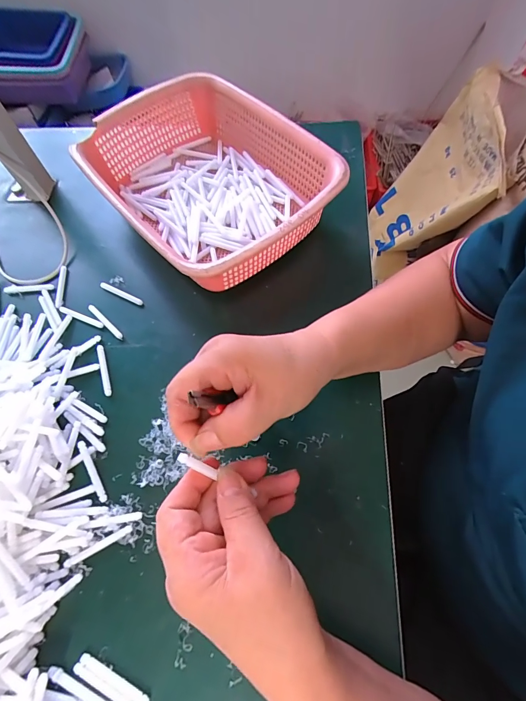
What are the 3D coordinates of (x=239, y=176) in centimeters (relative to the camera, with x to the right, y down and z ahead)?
(-3.0, -22.7, 44.9)

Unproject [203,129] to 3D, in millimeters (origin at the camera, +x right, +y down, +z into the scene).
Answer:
(-83, -307, 479)

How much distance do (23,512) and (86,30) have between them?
141.9cm

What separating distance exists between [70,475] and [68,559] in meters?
0.068

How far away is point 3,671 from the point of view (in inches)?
9.70

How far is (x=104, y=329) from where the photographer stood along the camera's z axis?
1.247ft

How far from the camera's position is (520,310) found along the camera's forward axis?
22.5 cm

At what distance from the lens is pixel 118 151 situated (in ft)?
1.455

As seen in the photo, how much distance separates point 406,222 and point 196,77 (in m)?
0.895

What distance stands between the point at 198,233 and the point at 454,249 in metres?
0.276

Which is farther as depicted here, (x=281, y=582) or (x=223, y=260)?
(x=223, y=260)

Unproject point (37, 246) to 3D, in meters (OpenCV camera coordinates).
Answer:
(-0.292, -0.135, 0.447)

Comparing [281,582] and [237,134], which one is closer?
[281,582]

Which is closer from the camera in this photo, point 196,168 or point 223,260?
point 223,260

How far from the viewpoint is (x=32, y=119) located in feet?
3.624

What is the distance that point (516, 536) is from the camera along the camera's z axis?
222 mm

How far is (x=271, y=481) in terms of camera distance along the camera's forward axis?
239 millimetres

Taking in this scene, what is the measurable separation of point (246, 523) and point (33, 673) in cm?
20.3

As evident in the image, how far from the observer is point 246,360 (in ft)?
0.709

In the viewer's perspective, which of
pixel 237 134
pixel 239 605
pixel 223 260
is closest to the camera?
pixel 239 605

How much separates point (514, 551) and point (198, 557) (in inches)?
8.07

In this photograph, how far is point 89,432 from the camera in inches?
13.06

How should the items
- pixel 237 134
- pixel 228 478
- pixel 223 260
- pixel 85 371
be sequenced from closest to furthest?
pixel 228 478, pixel 223 260, pixel 85 371, pixel 237 134
